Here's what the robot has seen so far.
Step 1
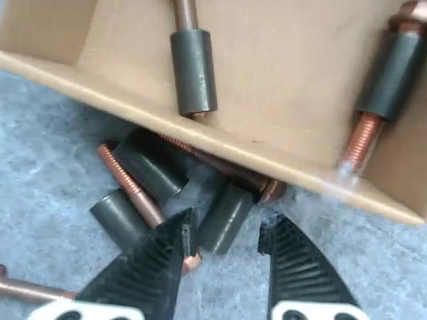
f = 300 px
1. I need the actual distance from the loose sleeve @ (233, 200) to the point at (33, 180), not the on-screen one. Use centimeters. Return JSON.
{"estimate_cm": 10.6}
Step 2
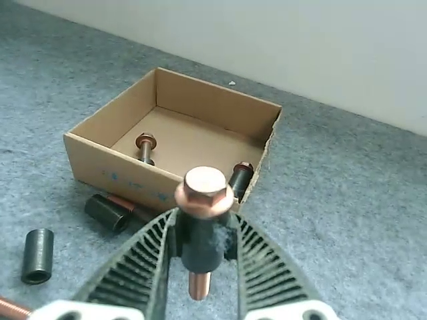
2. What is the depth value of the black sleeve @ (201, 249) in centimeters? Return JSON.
{"estimate_cm": 11.0}
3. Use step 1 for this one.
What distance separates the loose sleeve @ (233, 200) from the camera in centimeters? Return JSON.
{"estimate_cm": 14.1}
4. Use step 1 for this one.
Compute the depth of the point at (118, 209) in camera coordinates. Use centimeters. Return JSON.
{"estimate_cm": 14.5}
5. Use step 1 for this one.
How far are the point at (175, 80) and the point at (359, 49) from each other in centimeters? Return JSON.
{"estimate_cm": 8.7}
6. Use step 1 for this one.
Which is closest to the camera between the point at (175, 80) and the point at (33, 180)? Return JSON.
{"estimate": "point at (175, 80)"}
